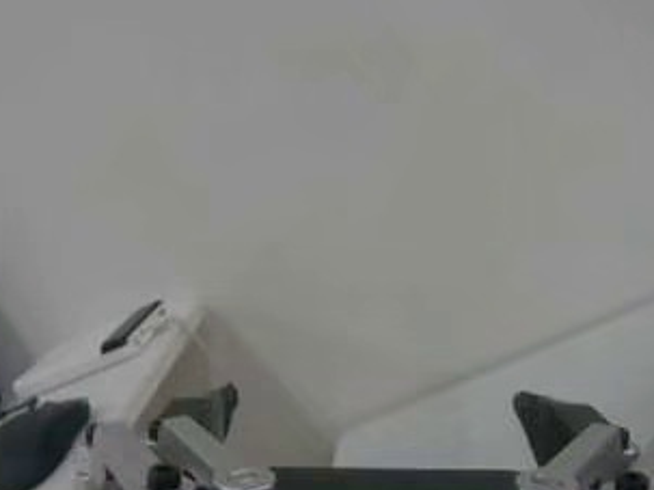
how far away is the surface at 76,216 from the camera in this shot -> About 0.748 m
Report the point-to-point distance between the surface at 294,314 and the surface at 126,33. -> About 0.324 m
Out of the surface at 266,44 and the surface at 229,318, which is closer in? -> The surface at 266,44
How far off is the surface at 294,314 from whoever took this picture? -> About 0.750 m
I'd like to know which is nearer the camera: the surface at 1,450 or the surface at 96,281. -> The surface at 1,450
